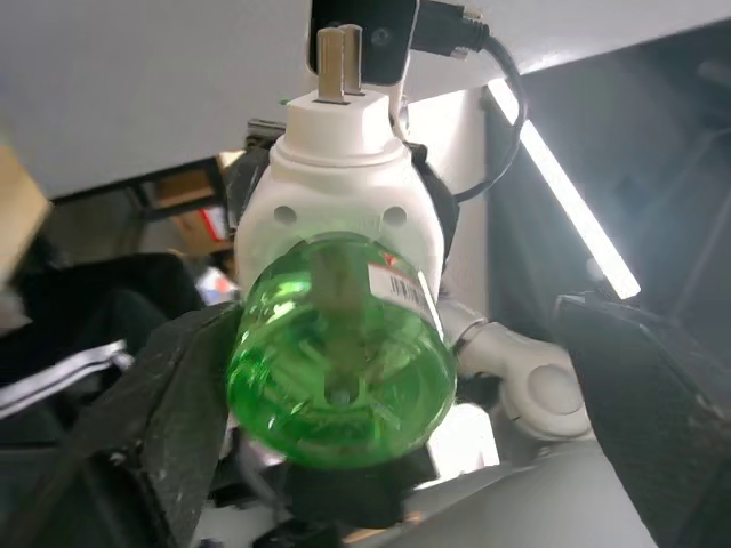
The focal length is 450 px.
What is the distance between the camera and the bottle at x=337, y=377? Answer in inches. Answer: Approximately 3.5 inches.
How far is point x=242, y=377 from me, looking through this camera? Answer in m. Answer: Approximately 0.082 metres.
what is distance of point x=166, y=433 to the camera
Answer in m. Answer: Approximately 0.063 metres.
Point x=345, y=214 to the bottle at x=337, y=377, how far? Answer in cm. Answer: Approximately 3.7 centimetres.
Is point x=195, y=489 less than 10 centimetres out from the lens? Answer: Yes.
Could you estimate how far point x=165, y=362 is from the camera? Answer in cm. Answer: Approximately 6.9 centimetres.
